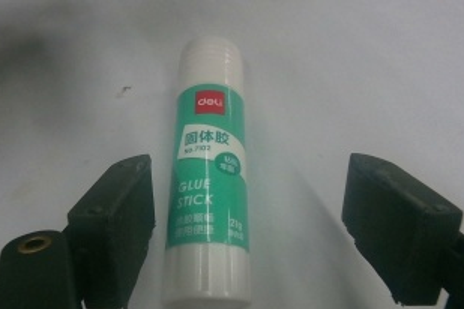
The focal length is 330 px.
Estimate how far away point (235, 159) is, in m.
0.101
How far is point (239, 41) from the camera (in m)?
0.160
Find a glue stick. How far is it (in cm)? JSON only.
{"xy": [207, 282], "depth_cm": 8.2}
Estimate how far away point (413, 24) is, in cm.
16.4
